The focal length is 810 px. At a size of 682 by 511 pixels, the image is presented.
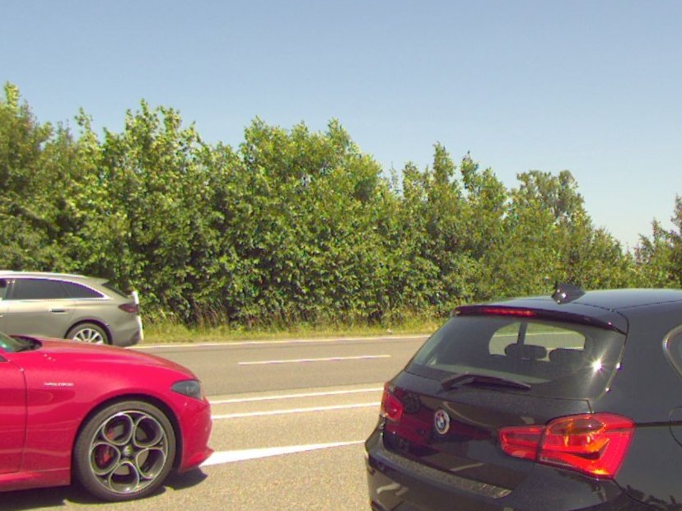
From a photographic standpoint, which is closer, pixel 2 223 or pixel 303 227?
pixel 2 223

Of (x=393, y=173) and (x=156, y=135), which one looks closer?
(x=156, y=135)

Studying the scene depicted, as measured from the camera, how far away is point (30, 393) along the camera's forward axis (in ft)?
16.6

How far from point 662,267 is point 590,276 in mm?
3445

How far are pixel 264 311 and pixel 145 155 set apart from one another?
512 cm

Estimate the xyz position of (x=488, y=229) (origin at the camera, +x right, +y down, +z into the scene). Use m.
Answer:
(4.99, -0.82, 27.31)

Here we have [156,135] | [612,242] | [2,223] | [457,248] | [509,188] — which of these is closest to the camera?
[2,223]

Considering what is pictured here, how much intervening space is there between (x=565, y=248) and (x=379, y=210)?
968cm

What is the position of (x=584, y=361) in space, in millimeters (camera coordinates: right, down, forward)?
(1378, 577, 4545)

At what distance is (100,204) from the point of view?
21.8 m

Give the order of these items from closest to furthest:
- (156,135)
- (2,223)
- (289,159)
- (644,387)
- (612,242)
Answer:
(644,387)
(2,223)
(156,135)
(289,159)
(612,242)

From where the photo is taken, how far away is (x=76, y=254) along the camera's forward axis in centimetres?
2007

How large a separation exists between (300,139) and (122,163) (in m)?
5.22

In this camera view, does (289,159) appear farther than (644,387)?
Yes

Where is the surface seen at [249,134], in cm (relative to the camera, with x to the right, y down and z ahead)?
(-267, -342, 2395)

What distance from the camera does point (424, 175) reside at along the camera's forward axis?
26.1 m

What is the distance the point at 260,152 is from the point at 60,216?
18.2 ft

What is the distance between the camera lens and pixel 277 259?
21828 millimetres

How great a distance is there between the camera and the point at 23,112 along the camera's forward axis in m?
20.1

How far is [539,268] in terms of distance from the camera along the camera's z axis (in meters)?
28.5

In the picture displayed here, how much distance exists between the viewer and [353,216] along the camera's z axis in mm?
23604

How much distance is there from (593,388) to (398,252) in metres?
20.2

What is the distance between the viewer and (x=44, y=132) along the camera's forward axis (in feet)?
70.7
